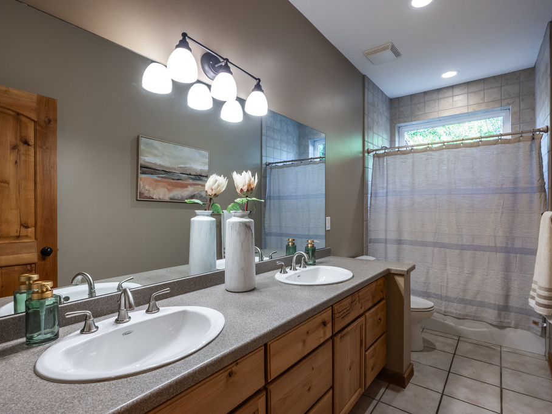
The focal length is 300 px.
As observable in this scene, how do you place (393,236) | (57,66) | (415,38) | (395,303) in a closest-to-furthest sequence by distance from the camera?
1. (57,66)
2. (395,303)
3. (415,38)
4. (393,236)

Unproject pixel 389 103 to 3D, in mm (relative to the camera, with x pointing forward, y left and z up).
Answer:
(3589, -1367, 1246)

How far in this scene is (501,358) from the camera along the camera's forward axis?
2243 millimetres

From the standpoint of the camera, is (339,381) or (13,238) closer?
(13,238)

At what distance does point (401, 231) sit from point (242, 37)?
7.22 feet

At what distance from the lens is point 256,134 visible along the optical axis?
177 cm

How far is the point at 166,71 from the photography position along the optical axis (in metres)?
1.31

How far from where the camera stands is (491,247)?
247 centimetres

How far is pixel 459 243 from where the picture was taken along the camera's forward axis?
8.55 ft

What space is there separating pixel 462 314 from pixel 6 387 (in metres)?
2.98

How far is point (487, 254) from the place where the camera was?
248cm

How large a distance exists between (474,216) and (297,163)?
1668 mm

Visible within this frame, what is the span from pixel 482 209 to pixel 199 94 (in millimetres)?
2447

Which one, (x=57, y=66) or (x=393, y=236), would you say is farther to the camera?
(x=393, y=236)

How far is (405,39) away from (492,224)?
168cm

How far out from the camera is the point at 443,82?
3084mm

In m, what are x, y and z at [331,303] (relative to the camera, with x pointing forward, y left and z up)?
(1.29, -0.24, -0.42)

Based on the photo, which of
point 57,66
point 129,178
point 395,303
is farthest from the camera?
point 395,303

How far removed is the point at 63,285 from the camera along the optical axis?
1023mm

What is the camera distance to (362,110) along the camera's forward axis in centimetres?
300

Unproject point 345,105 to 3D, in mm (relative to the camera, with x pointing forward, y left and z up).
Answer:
(2721, -636, 923)

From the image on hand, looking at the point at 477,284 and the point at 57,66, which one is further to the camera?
the point at 477,284

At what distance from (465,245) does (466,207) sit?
0.33 metres
